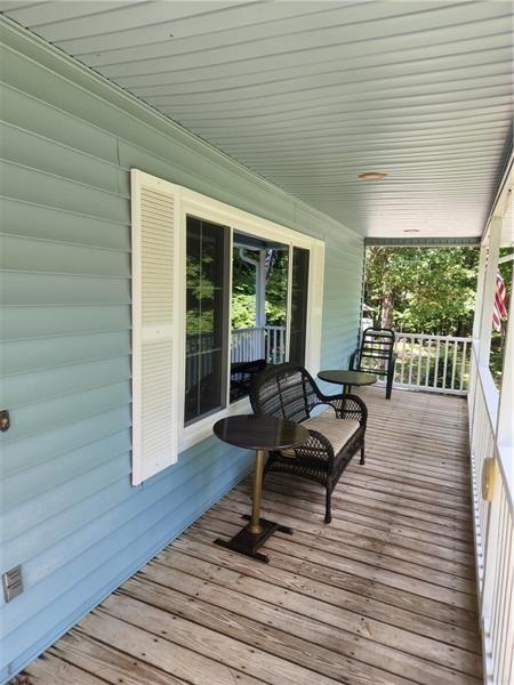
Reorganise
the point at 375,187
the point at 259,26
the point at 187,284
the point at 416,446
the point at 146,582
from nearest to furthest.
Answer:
the point at 259,26 → the point at 146,582 → the point at 187,284 → the point at 375,187 → the point at 416,446

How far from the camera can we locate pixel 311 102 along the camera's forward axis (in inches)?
81.6

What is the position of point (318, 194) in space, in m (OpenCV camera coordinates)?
(0.60, -1.46, 4.19)

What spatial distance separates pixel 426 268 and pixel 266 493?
33.9 ft

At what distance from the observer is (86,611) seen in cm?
211

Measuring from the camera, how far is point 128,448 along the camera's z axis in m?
2.27

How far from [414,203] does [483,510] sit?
3.08 metres

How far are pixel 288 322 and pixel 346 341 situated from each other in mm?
2686

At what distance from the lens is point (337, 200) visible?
14.5 ft

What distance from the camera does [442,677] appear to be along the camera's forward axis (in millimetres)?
1826

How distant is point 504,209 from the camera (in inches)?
148

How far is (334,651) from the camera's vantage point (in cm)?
195

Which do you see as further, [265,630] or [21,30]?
[265,630]

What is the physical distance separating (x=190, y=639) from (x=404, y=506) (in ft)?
6.57

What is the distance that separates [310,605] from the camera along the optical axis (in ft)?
7.32

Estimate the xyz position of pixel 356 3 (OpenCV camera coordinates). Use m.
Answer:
(0.31, -1.06, 1.33)

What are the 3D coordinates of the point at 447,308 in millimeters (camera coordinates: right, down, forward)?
(5379, -953, 12008)

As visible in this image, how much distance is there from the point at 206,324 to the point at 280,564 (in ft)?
5.40

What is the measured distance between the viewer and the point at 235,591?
2311 millimetres

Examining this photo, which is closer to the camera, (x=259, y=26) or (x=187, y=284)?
(x=259, y=26)

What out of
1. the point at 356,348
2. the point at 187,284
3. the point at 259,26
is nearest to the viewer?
the point at 259,26

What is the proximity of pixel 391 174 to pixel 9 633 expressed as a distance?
3600mm
